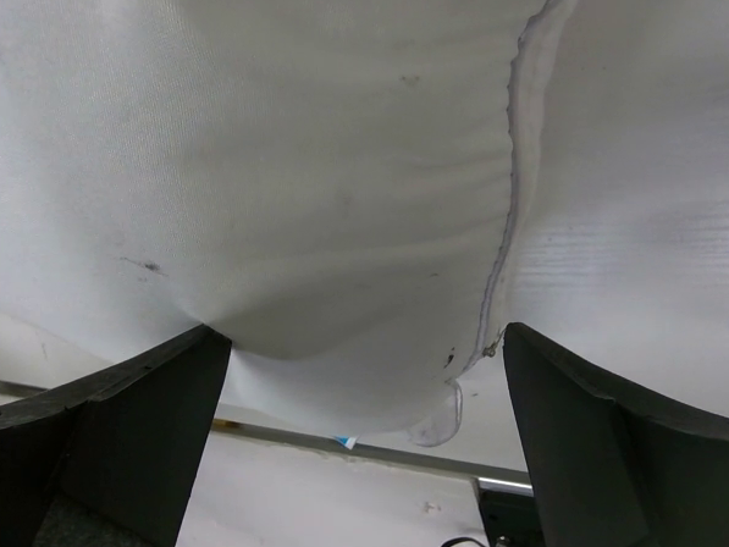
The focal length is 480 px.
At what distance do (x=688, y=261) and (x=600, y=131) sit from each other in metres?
0.068

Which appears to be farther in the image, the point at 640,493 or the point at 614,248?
the point at 614,248

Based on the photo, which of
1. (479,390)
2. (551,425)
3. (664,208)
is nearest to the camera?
(551,425)

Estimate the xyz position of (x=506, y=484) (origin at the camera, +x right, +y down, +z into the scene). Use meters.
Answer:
(0.094, 0.140, 0.315)

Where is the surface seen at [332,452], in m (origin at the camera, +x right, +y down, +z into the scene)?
(-0.025, 0.145, 0.390)

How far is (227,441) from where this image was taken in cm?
46.1

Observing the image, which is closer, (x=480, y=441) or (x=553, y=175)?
(x=553, y=175)

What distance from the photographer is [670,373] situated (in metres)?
0.224

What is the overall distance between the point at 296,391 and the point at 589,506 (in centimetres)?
10.5

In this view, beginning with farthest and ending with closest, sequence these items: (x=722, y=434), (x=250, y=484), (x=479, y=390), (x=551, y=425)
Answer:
(x=250, y=484)
(x=479, y=390)
(x=551, y=425)
(x=722, y=434)

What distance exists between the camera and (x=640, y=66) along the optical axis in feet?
0.575

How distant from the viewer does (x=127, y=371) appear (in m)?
0.100

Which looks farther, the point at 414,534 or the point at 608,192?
the point at 414,534

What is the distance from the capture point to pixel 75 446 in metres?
0.078

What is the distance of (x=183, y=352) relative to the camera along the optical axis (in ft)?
0.384

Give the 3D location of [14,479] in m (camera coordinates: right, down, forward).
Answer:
(-0.047, 0.028, 0.066)

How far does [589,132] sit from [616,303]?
0.082 meters

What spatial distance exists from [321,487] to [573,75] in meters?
0.374

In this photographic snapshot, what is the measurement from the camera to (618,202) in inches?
7.92

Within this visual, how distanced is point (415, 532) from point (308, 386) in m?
0.279

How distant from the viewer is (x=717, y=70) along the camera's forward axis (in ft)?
0.543

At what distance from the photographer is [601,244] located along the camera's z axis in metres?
0.213

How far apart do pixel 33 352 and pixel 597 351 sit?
0.653m
